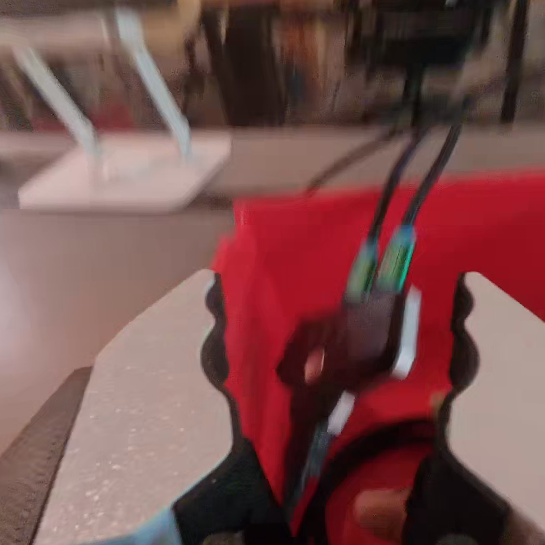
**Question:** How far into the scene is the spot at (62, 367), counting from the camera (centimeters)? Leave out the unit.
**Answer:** 35.5

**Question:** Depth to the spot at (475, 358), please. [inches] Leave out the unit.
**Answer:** 3.4

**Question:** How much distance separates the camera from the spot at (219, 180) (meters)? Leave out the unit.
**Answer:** 0.553

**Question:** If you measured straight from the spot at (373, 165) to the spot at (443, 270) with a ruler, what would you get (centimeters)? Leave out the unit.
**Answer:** 25.5

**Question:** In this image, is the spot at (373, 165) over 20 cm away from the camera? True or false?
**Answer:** True

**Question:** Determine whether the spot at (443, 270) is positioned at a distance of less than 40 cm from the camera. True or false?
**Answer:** True

